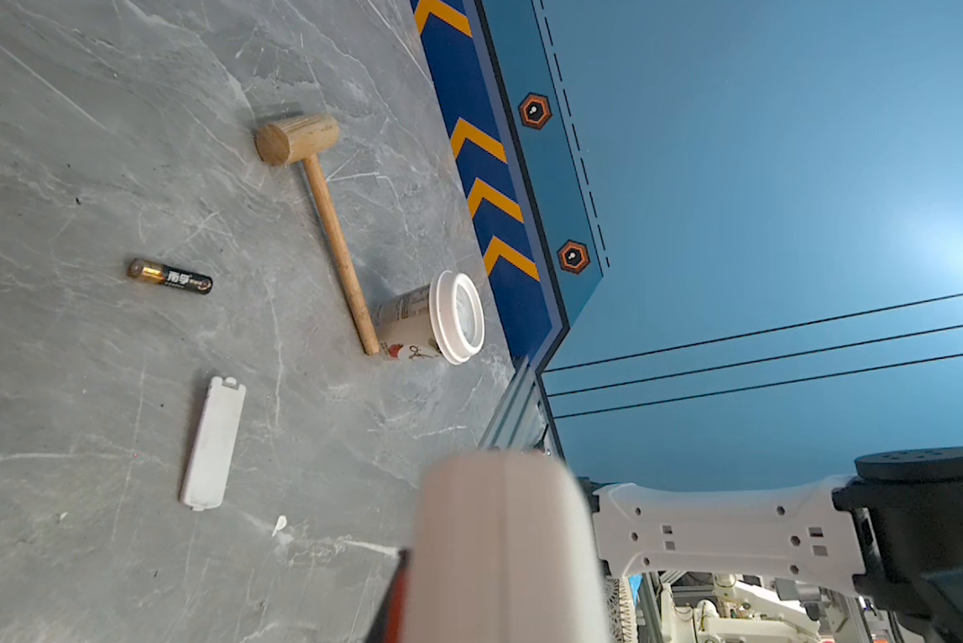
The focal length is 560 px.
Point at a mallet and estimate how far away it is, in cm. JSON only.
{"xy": [301, 139], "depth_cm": 39.2}
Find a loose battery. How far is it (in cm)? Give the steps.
Position in the image: (170, 277)
Edge pixels: (127, 265), (212, 288)
Size in pixels = sqrt((212 - 127)^2 + (288 - 265)^2) = 88 px
True size ≈ 4.3 cm
Distance from the camera = focal length * true size / size in pixels = 560 * 4.3 / 88 = 27.4 cm
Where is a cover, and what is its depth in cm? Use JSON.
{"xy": [212, 454], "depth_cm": 29.8}
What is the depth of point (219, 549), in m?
0.30
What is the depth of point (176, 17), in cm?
34.5
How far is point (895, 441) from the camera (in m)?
0.74
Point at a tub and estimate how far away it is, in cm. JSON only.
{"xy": [433, 322], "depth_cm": 44.1}
